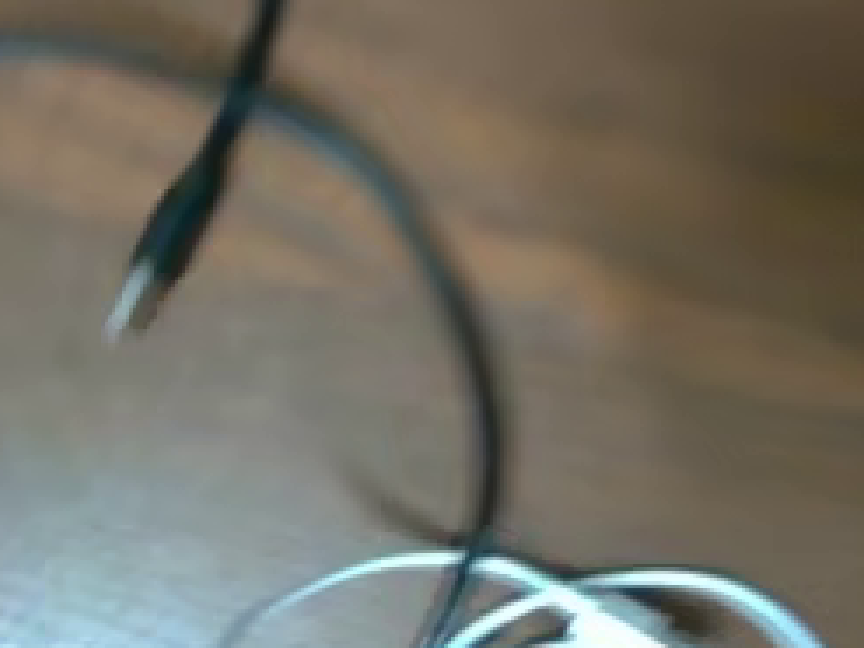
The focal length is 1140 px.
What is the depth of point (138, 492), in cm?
24.6
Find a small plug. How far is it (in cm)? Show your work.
Pixel: (183, 215)
Edges: (126, 336), (209, 154)
Size in the image = √((209 - 126)² + (336 - 154)²) = 200 px
Actual size ≈ 4.2 cm
Depth = focal length × actual size / size in the image = 1140 × 4.2 / 200 = 23.9 cm
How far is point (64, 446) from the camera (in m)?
0.247
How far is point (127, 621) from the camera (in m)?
0.247
